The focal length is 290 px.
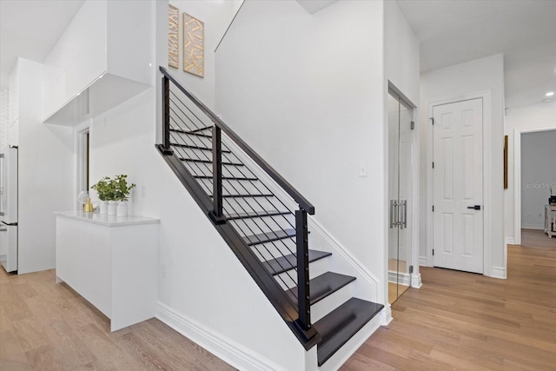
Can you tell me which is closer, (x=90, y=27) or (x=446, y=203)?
(x=90, y=27)

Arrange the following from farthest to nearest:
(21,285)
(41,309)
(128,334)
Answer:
(21,285) > (41,309) > (128,334)

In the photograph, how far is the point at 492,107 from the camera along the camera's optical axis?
153 inches

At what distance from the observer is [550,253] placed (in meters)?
5.29

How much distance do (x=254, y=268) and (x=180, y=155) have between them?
1.87 m

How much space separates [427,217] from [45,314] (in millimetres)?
4740

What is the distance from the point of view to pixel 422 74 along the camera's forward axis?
446 cm

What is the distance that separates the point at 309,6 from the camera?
115 inches

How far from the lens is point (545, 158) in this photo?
841 centimetres

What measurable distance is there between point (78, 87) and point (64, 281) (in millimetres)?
2244

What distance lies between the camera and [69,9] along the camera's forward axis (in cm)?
304

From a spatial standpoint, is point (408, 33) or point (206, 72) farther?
point (206, 72)

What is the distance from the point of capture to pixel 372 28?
257 cm

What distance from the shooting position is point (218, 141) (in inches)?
82.7

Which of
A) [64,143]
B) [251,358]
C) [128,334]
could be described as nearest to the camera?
[251,358]

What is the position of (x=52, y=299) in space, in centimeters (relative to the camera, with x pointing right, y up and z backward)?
(-241, -122, -313)

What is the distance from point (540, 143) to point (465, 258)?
705 cm

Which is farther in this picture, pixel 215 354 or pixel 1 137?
pixel 1 137

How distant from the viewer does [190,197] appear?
234cm

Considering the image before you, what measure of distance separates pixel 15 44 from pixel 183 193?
346 centimetres

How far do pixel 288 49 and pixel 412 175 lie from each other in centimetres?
204

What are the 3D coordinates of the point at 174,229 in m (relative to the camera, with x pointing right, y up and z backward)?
(-0.89, -0.38, -2.51)

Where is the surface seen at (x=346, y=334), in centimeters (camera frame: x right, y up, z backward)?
(48, -104, -205)
